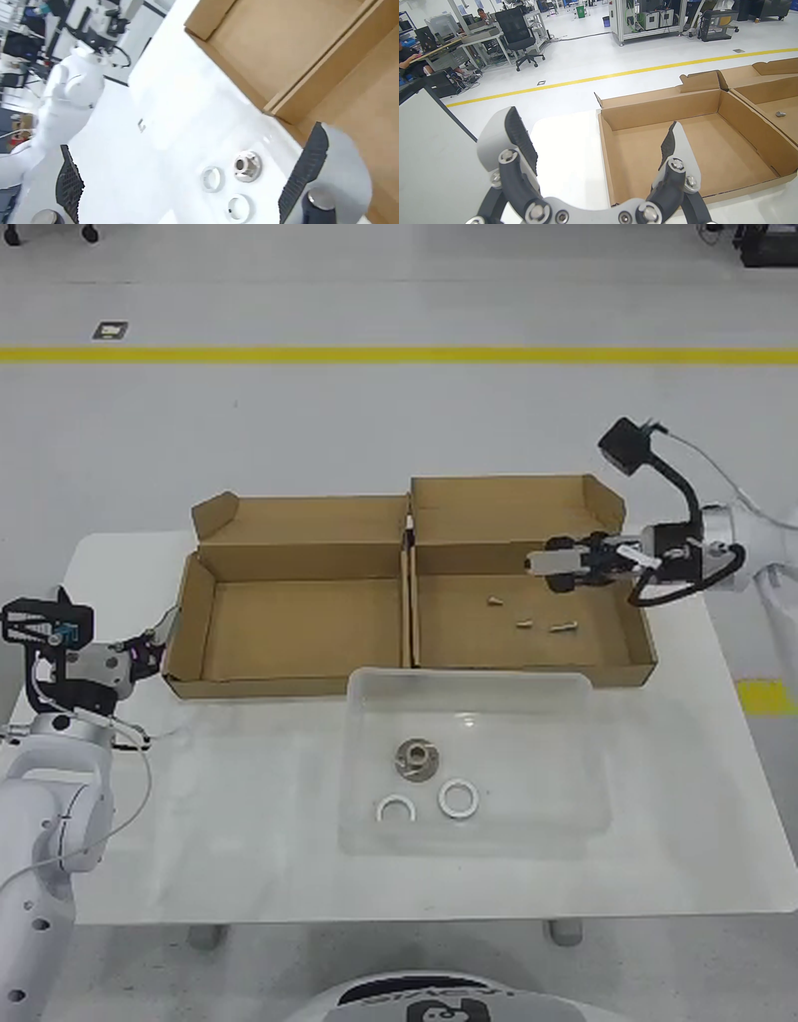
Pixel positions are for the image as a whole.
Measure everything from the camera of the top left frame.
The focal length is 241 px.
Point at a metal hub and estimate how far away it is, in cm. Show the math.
Location: (247, 166)
Edge pixels: (247, 150), (247, 183)
Size in pixels = 183 - 150 = 33 px
Physical size: about 5.5 cm
Depth = focal length * physical size / size in pixels = 241 * 5.5 / 33 = 40.2 cm
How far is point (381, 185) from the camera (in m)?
0.275
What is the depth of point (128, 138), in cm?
239.5
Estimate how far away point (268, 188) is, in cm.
38.7
